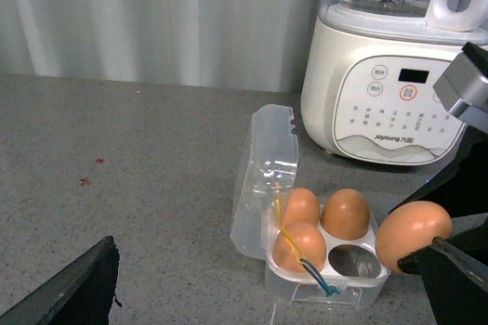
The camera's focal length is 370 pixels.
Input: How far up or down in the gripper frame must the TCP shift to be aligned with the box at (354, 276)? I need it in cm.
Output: Down: 16.1 cm.
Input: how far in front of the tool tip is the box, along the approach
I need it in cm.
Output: 14.7 cm.
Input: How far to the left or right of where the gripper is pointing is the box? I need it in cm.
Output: Right: 9.1 cm.
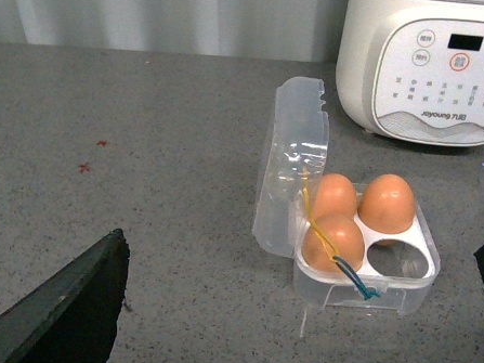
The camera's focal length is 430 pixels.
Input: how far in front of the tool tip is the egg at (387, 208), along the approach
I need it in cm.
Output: 17.9 cm.
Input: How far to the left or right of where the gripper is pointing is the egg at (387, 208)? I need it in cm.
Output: Right: 8.2 cm.
